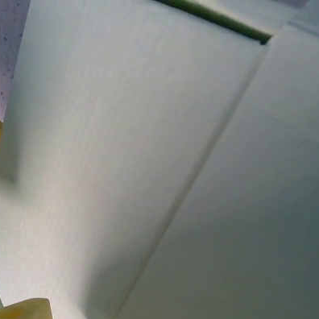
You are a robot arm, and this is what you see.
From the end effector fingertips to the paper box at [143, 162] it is 1.8 inches.
